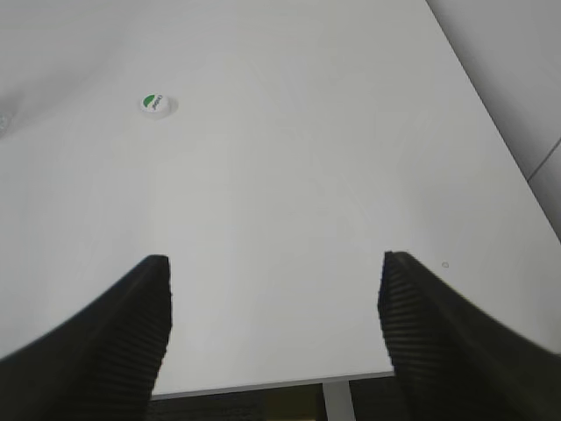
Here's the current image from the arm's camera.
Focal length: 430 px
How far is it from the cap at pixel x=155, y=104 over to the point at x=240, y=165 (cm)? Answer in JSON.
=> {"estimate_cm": 11.7}
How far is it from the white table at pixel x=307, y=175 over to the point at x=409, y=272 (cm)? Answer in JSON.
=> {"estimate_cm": 29.3}
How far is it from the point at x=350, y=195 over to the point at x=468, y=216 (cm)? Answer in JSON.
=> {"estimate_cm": 10.2}
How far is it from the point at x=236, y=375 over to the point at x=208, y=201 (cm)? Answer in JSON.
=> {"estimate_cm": 14.6}
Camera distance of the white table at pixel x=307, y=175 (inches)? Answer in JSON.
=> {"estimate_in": 15.5}
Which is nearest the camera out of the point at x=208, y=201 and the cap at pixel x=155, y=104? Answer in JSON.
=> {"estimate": "point at x=208, y=201"}
